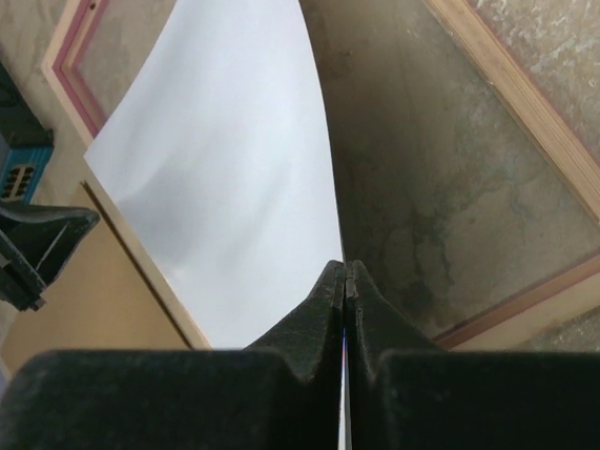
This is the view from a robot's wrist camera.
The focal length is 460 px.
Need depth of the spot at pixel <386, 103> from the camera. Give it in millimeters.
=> 288 mm.
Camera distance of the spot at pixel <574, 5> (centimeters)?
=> 21.5 cm.
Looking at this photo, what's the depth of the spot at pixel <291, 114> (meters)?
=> 0.279 m.
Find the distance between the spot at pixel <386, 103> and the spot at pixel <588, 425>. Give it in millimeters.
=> 277 mm.
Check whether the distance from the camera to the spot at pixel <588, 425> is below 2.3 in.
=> Yes.
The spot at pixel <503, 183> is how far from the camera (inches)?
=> 10.0 in.
